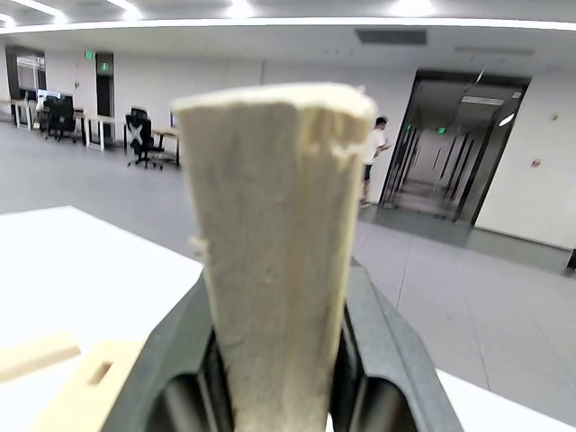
Can you see whether the spot at pixel (31,301) or the spot at pixel (81,344) is farther from the camera? -> The spot at pixel (31,301).
What distance separates the spot at pixel (236,397) from the camera? [cm] -> Around 6.4 centimeters.
Which is at a greater distance from the camera, the spot at pixel (67,400) or the spot at pixel (106,227)? -> The spot at pixel (106,227).
So how far away from us is the spot at pixel (244,406) in this picture? [cm] -> Around 6.7 centimeters.
i need the depth for the spot at pixel (311,390)
[cm] -> Around 6.1 centimeters.
From the spot at pixel (236,397), how far is the spot at pixel (244,406)? [cm] -> Around 0.4 centimeters.
Find the distance between the spot at pixel (67,400) and the spot at pixel (81,344). [cm] -> Around 10.1 centimeters.
